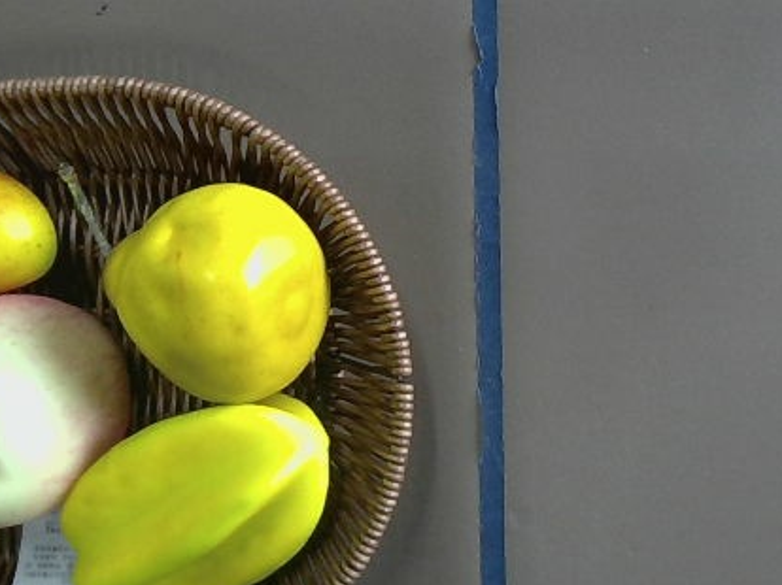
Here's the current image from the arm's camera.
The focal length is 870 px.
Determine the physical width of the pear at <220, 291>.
6.7 cm
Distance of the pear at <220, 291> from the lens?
27.6 cm
